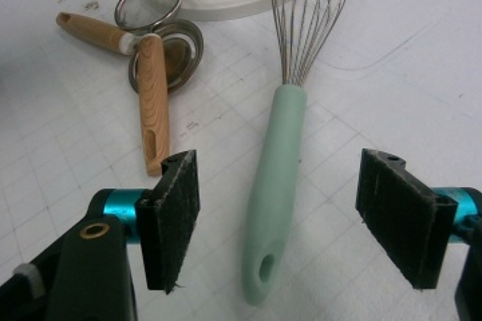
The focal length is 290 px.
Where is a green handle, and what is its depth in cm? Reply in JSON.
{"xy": [273, 190], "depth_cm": 15.3}
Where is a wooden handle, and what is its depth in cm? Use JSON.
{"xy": [153, 87], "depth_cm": 20.7}
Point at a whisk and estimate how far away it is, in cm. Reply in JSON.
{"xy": [304, 16], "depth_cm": 26.0}
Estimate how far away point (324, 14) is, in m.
0.258
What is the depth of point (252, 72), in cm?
23.2
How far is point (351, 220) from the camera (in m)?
0.159
